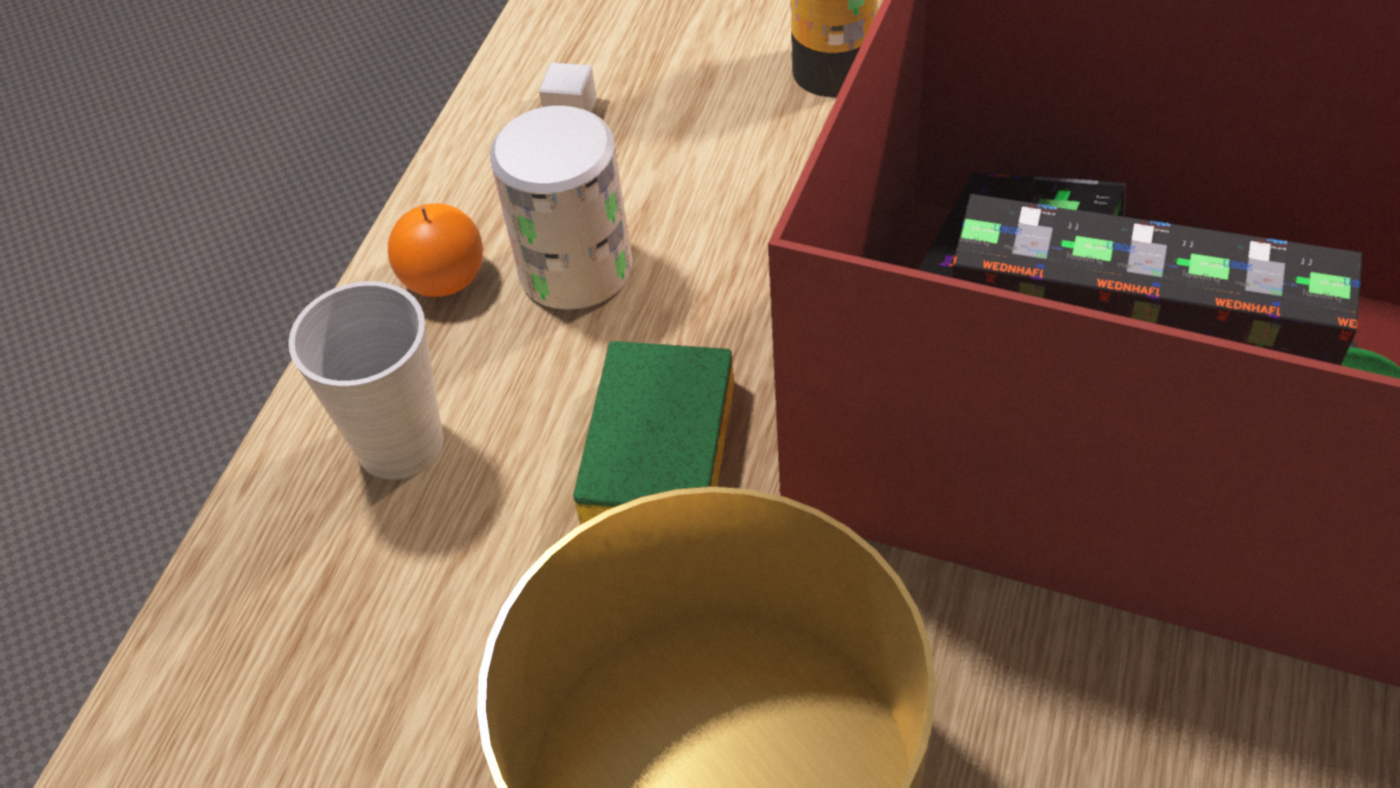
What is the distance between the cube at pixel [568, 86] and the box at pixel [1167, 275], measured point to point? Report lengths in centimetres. 46.1 centimetres
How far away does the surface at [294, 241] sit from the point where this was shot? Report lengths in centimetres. 216.0 centimetres
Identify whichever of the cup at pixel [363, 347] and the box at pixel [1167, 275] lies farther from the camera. The cup
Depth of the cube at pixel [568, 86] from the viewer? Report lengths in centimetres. 103.0 centimetres
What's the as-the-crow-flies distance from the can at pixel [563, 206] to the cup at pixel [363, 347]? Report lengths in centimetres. 14.1 centimetres
